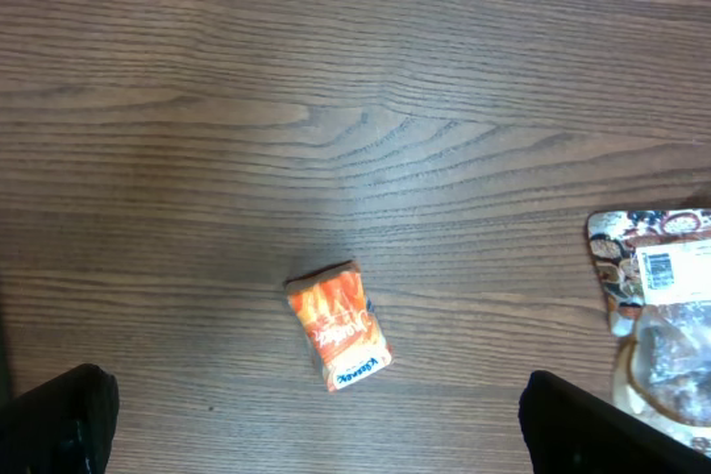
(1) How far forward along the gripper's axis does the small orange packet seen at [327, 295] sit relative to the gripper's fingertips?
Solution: 16.0 centimetres.
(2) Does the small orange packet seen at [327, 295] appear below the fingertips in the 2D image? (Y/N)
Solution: N.
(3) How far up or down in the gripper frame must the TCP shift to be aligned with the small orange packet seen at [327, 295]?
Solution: Down 8.2 centimetres.
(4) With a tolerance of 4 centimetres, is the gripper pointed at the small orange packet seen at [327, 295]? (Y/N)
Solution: N.
